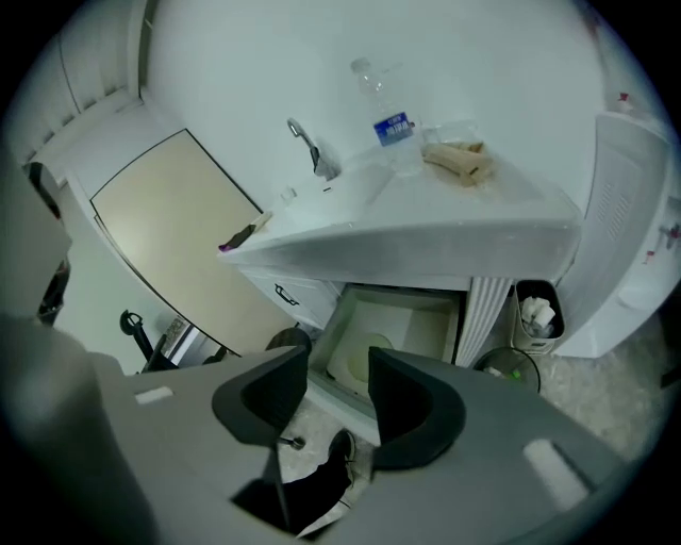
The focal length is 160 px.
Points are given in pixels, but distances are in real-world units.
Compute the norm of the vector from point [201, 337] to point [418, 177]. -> 209.8 cm
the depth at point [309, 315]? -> 73.5 cm
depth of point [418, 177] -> 23.3 cm
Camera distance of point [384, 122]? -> 20.1 cm
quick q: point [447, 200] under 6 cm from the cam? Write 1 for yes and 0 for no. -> 0
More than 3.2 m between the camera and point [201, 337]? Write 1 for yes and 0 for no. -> 0
